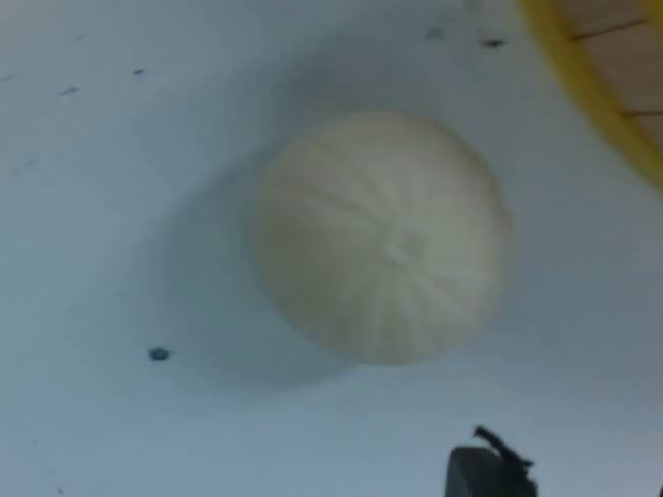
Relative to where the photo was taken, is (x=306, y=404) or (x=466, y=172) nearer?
(x=466, y=172)

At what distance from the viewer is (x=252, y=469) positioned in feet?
0.681

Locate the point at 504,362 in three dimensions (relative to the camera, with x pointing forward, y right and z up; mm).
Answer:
(215, 39, -26)

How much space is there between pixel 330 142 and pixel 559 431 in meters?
0.087

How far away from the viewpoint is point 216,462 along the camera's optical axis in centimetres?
20.6

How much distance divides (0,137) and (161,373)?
0.205ft

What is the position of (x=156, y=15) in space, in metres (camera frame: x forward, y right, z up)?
(0.200, -0.038, 0.050)

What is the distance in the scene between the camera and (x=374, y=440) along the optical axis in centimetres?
21.1

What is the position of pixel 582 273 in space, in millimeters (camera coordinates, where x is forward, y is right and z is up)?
(217, 56, -6)

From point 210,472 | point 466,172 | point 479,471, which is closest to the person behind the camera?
point 479,471

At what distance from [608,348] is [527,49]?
0.227 ft

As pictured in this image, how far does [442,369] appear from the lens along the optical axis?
0.213 m

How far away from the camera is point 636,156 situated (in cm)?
20.9

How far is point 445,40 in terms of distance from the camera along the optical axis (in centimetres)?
21.0

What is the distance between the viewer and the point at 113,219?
0.200 metres

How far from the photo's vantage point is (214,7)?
202mm

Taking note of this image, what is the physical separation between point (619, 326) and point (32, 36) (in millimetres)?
145

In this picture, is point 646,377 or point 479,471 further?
point 646,377

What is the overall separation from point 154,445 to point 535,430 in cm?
8.6

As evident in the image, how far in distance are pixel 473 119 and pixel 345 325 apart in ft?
0.208

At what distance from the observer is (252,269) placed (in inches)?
8.09

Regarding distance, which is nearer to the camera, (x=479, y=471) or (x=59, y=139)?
(x=479, y=471)

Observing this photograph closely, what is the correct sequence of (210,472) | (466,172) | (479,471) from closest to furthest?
(479,471) → (466,172) → (210,472)
